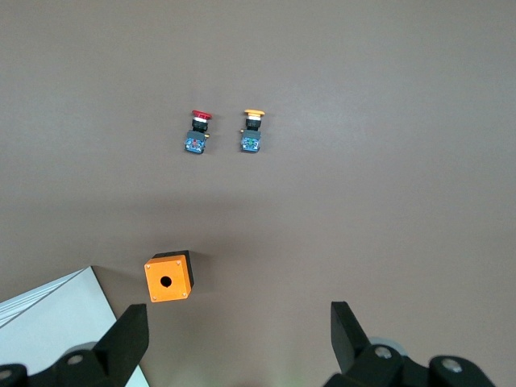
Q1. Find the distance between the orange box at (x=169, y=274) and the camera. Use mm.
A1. 592 millimeters from the camera.

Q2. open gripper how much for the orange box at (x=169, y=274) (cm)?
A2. It's about 8.5 centimeters across.

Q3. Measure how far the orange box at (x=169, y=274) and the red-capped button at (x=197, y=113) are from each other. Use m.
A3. About 0.309 meters.

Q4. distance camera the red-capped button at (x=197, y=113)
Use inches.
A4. Approximately 23.0 inches.

